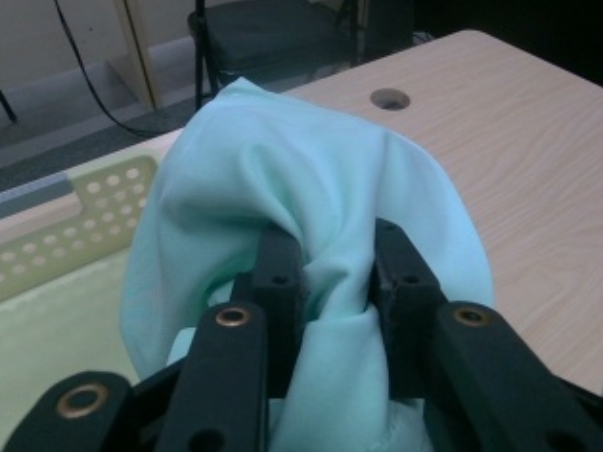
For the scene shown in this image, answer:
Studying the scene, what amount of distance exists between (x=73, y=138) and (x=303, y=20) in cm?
90.8

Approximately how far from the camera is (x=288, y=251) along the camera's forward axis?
3.50 inches

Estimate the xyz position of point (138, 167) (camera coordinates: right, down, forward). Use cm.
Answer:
(-12.6, -4.5, 31.7)

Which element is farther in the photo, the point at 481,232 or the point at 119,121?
the point at 119,121

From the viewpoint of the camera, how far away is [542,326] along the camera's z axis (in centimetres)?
31.8

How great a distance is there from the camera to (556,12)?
3.279 feet

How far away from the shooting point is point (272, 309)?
7.6 cm

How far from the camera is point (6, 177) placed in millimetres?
1320

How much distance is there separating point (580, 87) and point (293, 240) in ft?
1.99

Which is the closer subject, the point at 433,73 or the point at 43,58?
the point at 433,73

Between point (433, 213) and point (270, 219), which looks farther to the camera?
point (433, 213)

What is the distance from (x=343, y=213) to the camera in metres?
0.10

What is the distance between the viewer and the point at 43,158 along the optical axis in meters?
1.38

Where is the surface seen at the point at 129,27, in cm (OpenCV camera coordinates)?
(-57.4, -66.0, 135.6)

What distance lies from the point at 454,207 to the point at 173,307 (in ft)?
0.32

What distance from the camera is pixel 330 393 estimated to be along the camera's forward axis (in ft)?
0.24

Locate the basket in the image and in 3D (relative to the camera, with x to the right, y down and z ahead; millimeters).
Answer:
[27, 248], at (-207, 17, 306)

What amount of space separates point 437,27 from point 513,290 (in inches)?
54.62
